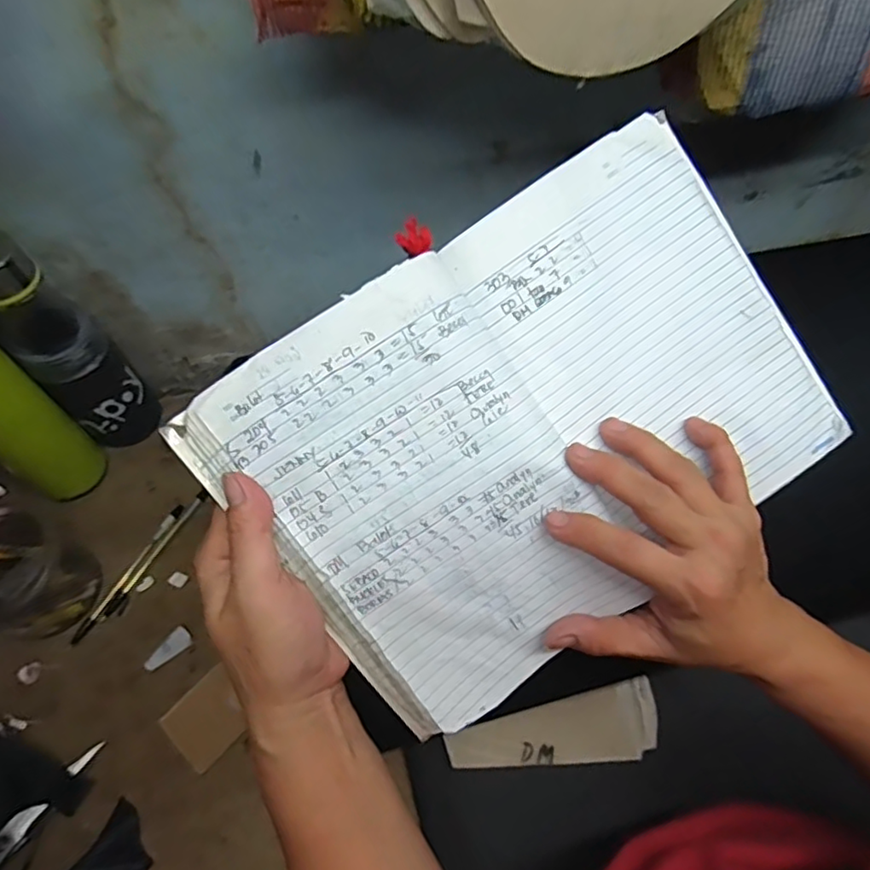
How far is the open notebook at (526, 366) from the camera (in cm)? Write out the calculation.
Endpoints: (298, 580), (750, 260)
Real span ≈ 26.8 cm
Apparent span = √((750 − 298)² + (580 − 260)²) = 554 px
Focal length ≈ 600 px
Distance = focal length × real span / apparent span = 600 × 26.8 / 554 = 29.0 cm
